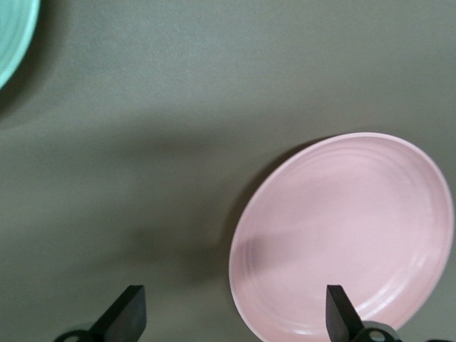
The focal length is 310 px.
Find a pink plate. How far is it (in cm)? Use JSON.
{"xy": [354, 214], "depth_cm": 26.5}
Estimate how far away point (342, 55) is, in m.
0.230
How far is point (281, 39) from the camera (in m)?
0.216
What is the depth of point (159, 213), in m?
0.225
